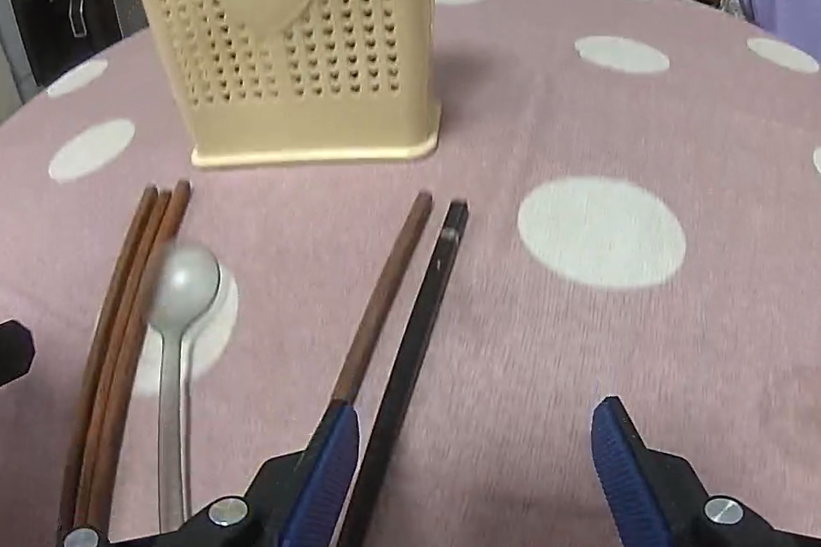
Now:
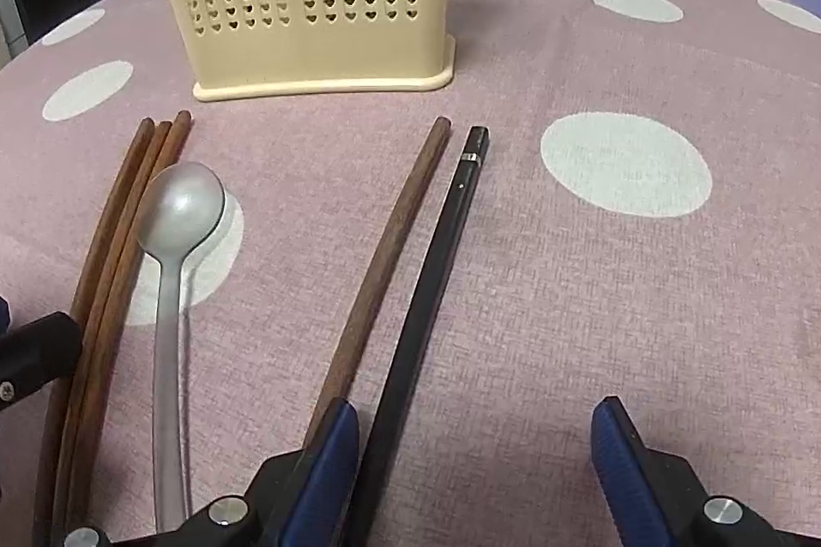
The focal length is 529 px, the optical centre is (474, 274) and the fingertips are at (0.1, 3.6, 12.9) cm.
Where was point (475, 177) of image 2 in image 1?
[453, 252]
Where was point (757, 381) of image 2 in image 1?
[717, 448]
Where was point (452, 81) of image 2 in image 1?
[436, 149]
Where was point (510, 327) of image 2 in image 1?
[479, 401]
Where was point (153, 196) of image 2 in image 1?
[155, 270]
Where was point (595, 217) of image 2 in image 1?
[567, 289]
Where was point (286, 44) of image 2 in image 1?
[276, 117]
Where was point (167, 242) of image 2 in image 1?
[168, 315]
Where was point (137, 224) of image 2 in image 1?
[141, 296]
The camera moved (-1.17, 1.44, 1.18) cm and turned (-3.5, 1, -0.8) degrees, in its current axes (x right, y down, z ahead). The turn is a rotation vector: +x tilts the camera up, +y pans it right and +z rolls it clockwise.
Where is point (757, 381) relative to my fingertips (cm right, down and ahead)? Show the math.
Same point in image 1: (717, 448)
Lens distortion: too large to triangulate
Estimated depth ≈ 13.6 cm
Right of the camera ≈ 8.3 cm
Down from the camera ≈ 3.1 cm
Offset = (right, down, depth) - fingertips = (8.3, 3.1, 13.6) - (0.1, 3.6, 12.9) = (8.2, -0.5, 0.7) cm
Is that point where the fingertips would close? no
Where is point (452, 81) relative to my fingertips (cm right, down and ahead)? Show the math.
Same point in image 1: (436, 149)
Lens distortion: too large to triangulate
Estimated depth ≈ 23.8 cm
Right of the camera ≈ -1.0 cm
Down from the camera ≈ -9.1 cm
Offset = (right, down, depth) - fingertips = (-1.0, -9.1, 23.8) - (0.1, 3.6, 12.9) = (-1.1, -12.7, 10.9) cm
Is that point where the fingertips would close? no
